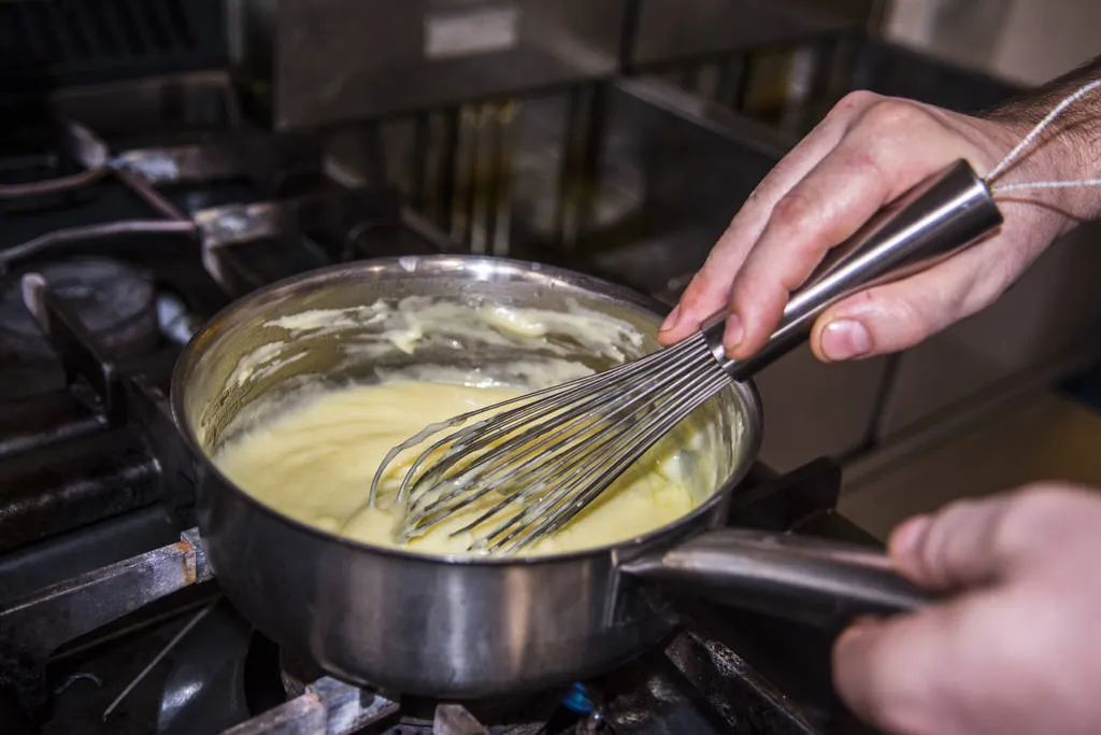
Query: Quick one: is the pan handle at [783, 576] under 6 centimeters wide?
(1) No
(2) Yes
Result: (2)
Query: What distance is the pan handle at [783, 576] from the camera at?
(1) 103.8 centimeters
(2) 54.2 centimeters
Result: (2)
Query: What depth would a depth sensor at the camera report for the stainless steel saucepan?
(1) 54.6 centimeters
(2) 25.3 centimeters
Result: (1)
